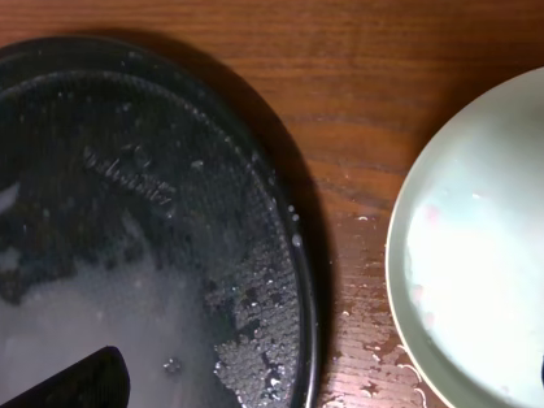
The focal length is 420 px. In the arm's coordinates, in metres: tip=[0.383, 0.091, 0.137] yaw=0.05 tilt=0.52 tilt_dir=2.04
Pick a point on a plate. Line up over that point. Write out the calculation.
Plate: at (509, 261)
Where the gripper would land: (383, 294)
Gap right in the picture ≈ 0.065 m
Gap up in the picture ≈ 0.020 m
Picture right, in the arm's axes = (cos(yaw), sin(yaw)) = (cos(0.05), sin(0.05)) = (0.999, 0.050)
Picture up, in the arm's axes = (-sin(yaw), cos(yaw)) = (-0.050, 0.999)
Move = gap right × picture right + gap up × picture up = 0.065 × (0.999, 0.050) + 0.020 × (-0.050, 0.999) = (0.064, 0.023) m
Goal = tip + move = (0.383, 0.091) + (0.064, 0.023) = (0.447, 0.114) m
Distance to move = √(0.064² + 0.023²) = 0.068 m
Lined up already (within 0.02 m)? 0.068 ≥ 0.02, so no
